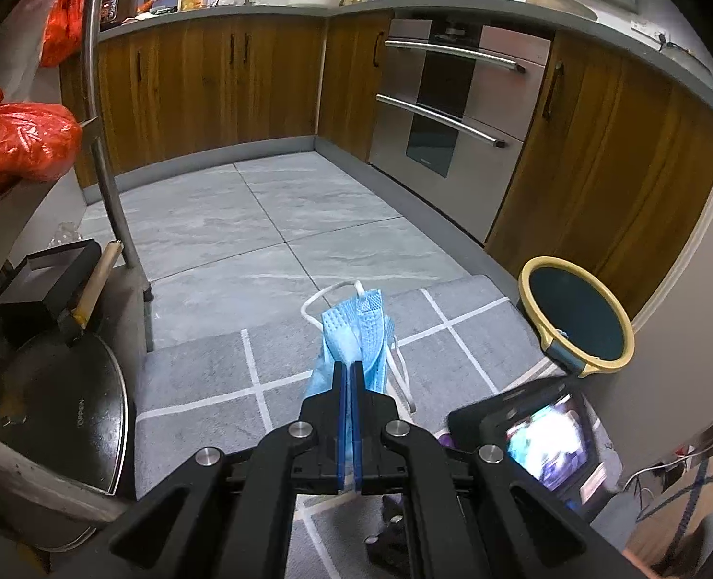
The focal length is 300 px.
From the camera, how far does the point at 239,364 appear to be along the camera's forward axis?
0.29 m

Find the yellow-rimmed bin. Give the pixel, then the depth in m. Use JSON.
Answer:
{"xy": [577, 326], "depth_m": 0.505}

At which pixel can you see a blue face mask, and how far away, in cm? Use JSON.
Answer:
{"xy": [361, 331], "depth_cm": 14.6}

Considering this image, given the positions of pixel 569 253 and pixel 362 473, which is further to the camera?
pixel 569 253

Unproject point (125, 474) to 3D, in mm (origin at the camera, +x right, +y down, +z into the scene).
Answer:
(-225, 179, 177)

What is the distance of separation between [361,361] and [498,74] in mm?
777

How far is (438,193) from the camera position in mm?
863

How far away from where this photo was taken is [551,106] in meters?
0.45

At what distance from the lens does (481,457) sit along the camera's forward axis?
0.207 ft

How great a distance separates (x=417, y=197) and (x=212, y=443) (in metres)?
0.92

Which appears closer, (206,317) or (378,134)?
(206,317)

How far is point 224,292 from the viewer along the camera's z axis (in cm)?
67.2

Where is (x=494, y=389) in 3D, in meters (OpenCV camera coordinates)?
(0.166, 0.118, 0.311)

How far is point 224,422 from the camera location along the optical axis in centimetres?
24.2

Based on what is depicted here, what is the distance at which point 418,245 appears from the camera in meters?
0.93

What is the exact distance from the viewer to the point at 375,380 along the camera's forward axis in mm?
137

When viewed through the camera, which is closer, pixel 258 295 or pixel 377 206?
pixel 258 295

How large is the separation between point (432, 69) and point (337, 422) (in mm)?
949

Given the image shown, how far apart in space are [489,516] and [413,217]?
3.340 feet
